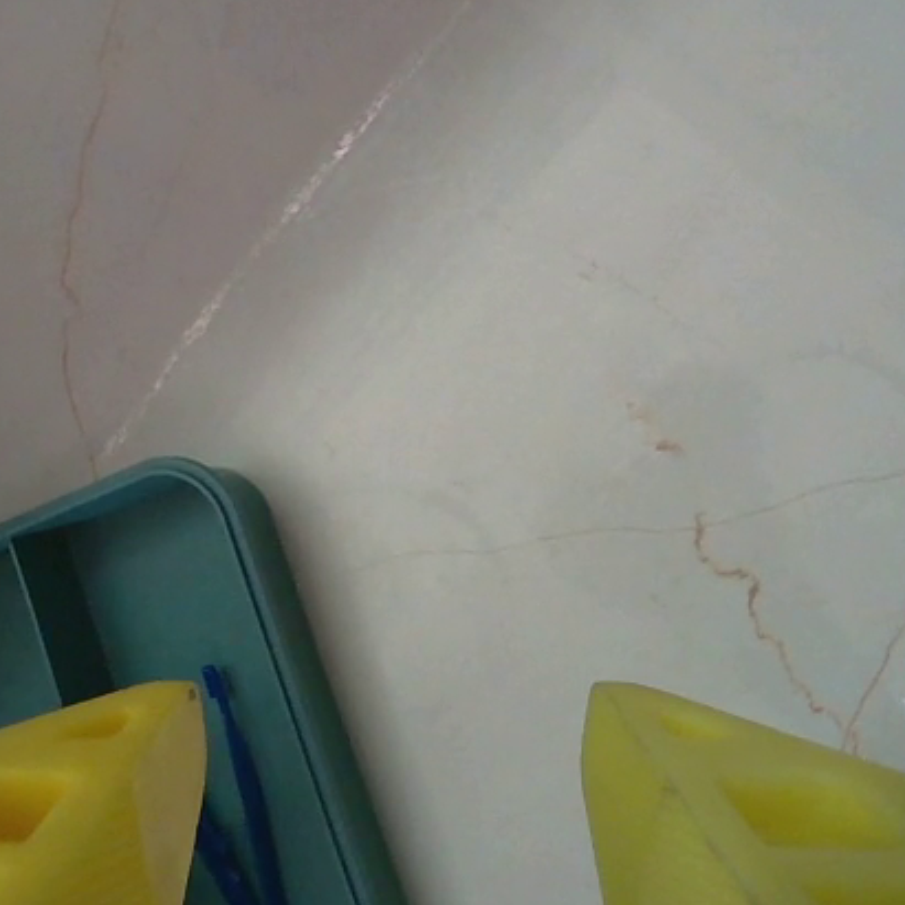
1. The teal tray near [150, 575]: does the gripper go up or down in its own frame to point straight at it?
Move down.
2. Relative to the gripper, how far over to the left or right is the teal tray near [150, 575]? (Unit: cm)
Maybe 8 cm left.
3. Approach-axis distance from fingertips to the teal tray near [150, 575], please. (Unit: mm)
The teal tray near [150, 575]: 149 mm.
